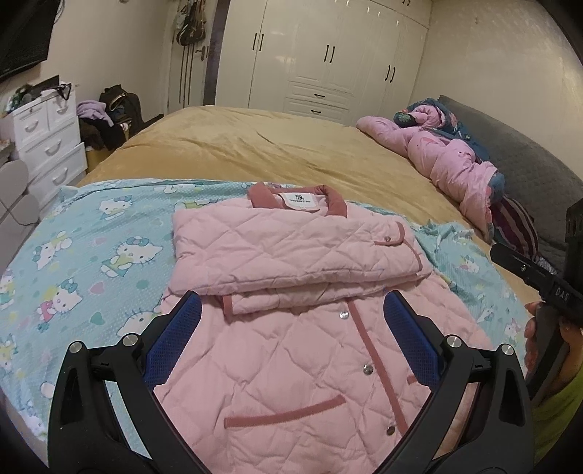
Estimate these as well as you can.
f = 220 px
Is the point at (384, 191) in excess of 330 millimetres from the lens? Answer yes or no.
yes
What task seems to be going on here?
Folding a piece of clothing
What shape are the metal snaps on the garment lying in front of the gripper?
Round
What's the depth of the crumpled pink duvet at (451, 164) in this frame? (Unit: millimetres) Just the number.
838
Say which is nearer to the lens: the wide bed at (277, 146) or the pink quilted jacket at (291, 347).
pink quilted jacket
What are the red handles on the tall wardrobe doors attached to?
The handles on the wardrobe doors are black, not red, and they are attached to white doors.
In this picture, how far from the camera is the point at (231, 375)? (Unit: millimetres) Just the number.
217
